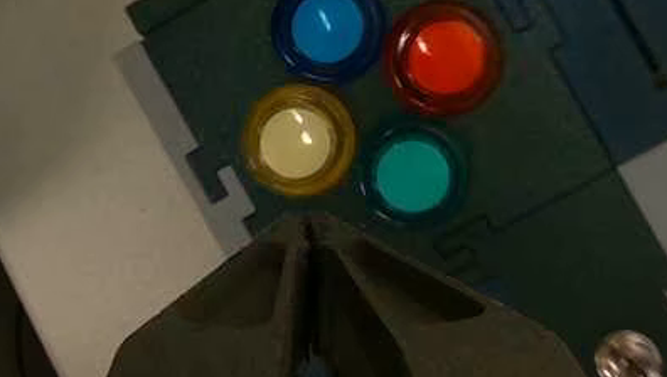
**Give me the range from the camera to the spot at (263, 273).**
The spot at (263, 273) is at a depth of 10.0cm.

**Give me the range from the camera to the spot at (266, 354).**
The spot at (266, 354) is at a depth of 7.3cm.

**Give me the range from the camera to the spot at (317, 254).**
The spot at (317, 254) is at a depth of 11.3cm.

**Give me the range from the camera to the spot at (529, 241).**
The spot at (529, 241) is at a depth of 20.9cm.

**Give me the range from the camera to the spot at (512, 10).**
The spot at (512, 10) is at a depth of 19.9cm.

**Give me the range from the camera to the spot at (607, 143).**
The spot at (607, 143) is at a depth of 20.4cm.

